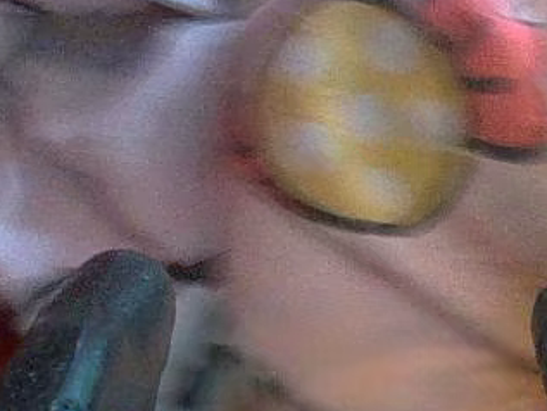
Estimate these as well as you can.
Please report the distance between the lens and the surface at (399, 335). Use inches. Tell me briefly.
Estimated at 7.5 in.
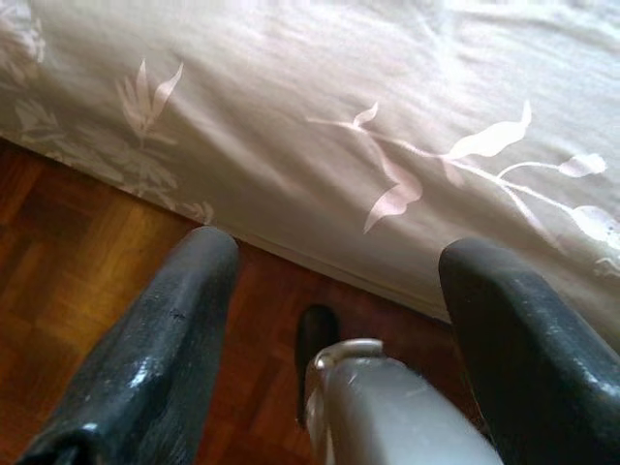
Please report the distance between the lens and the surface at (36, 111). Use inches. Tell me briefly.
Estimated at 13.7 in.
